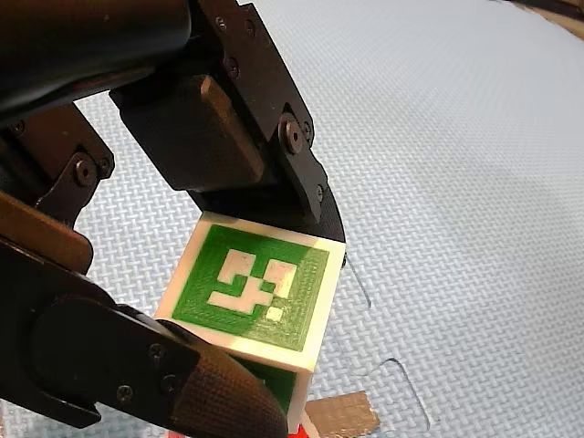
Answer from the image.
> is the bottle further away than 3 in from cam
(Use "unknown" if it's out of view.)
unknown
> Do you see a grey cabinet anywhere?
nope
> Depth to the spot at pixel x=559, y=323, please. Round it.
about 9 in
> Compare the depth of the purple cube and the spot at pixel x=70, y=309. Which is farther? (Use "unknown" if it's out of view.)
unknown
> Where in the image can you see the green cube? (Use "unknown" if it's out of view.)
x=254, y=294
